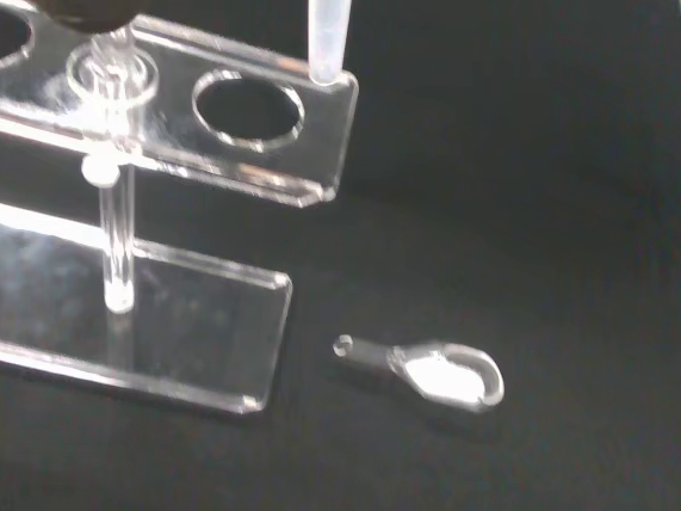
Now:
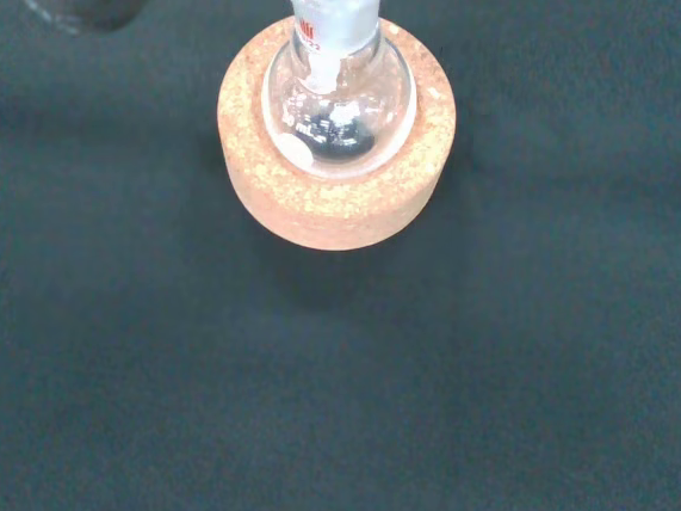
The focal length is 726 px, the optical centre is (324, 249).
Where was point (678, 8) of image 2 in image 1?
out of view
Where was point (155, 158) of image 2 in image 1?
out of view
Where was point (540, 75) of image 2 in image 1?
out of view
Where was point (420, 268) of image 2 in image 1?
out of view
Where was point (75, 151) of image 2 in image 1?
out of view
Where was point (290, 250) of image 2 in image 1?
out of view
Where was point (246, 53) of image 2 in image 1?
out of view
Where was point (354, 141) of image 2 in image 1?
out of view
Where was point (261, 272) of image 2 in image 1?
out of view
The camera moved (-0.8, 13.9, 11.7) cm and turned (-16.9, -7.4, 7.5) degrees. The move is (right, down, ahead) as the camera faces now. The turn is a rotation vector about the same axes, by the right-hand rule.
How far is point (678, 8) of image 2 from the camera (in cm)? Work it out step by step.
Match in image 1: out of view, so can't triangulate
Estimated depth ~ 29.1 cm
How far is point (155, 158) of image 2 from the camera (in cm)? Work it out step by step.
Match in image 1: out of view, so can't triangulate
Estimated depth ~ 26.2 cm
